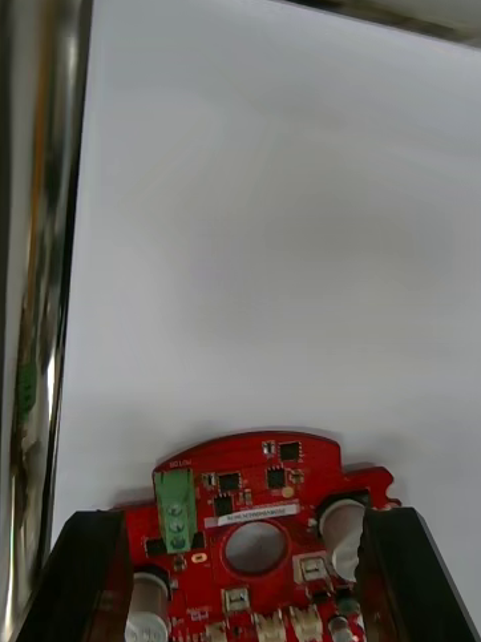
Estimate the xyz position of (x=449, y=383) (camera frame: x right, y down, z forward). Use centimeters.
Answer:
(6.2, 1.8, 15.4)

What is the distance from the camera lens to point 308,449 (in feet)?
0.502

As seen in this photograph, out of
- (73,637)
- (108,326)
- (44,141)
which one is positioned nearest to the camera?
(73,637)

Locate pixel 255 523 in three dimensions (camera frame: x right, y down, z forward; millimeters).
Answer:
(5, 59, 159)

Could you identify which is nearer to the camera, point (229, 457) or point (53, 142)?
point (53, 142)

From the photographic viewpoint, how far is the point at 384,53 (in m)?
0.114

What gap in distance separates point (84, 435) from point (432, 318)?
10.0 cm

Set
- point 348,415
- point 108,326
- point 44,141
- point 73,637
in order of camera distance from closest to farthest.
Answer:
point 73,637, point 44,141, point 108,326, point 348,415

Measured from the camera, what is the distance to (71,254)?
0.122m

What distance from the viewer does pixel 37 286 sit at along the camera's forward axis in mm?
122

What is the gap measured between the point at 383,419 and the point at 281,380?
0.035m

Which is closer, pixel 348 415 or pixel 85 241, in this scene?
pixel 85 241

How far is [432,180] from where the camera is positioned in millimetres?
128

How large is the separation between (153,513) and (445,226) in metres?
0.112

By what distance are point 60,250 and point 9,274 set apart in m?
0.013

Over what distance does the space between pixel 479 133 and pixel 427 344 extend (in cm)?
5.8

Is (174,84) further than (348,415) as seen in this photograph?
No

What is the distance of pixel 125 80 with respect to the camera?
0.355 feet

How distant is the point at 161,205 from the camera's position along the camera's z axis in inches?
4.74

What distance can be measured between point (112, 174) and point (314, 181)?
0.047 metres

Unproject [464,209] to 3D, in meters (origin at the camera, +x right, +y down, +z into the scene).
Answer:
(0.058, -0.029, 0.133)

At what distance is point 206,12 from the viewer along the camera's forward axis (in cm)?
10.5

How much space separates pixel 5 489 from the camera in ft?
0.451
